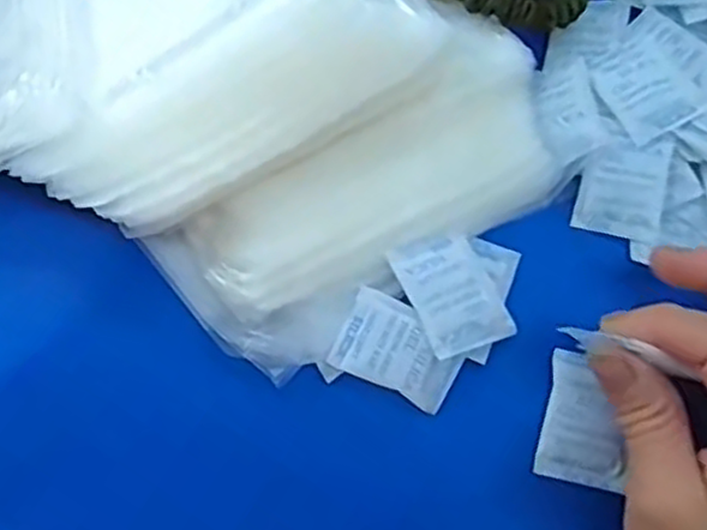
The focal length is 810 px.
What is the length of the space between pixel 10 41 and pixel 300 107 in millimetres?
131

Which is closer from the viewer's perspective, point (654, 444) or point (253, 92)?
point (654, 444)

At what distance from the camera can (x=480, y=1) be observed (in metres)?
0.337

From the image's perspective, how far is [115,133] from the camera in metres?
0.301

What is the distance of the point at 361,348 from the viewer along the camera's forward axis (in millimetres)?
307

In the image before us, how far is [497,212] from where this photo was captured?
0.324 m

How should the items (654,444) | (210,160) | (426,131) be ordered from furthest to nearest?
(426,131) → (210,160) → (654,444)

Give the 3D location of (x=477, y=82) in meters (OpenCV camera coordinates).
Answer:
(0.051, -0.076, 0.332)

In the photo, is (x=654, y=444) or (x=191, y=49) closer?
(x=654, y=444)

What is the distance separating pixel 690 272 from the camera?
26.9 centimetres

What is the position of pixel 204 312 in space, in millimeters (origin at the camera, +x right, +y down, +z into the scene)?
(-58, 18, 315)

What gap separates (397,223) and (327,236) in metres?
0.029

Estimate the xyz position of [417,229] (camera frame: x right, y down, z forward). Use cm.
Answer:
(2.5, -1.4, 31.6)

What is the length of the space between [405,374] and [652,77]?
0.156 meters

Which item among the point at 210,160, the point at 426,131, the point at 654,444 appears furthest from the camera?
the point at 426,131

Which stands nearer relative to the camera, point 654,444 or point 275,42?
point 654,444

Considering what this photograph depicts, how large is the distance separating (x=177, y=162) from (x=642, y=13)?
211 mm

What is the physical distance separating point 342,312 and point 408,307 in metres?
0.025

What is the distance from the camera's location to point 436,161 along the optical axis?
32.4 cm

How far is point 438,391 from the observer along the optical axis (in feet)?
1.005

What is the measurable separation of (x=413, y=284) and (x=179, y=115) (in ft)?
0.359

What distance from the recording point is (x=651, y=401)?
0.855 feet

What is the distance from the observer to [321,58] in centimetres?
29.8
